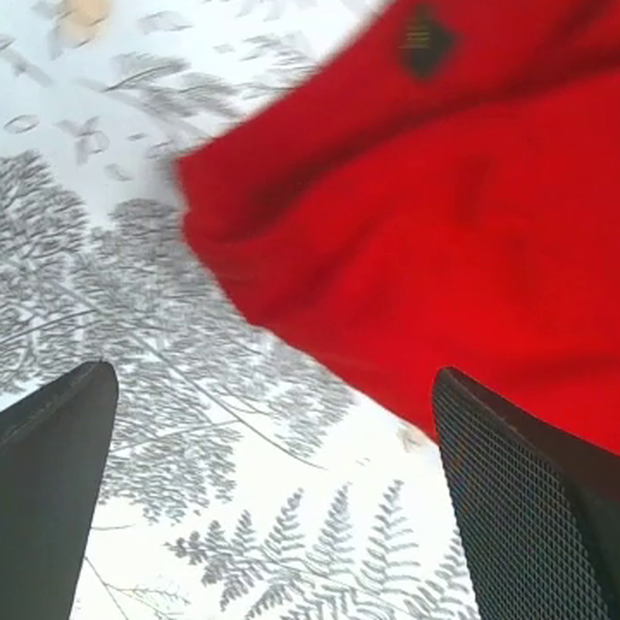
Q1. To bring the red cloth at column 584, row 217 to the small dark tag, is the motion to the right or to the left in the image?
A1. left

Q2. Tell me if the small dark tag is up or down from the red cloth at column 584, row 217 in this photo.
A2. up

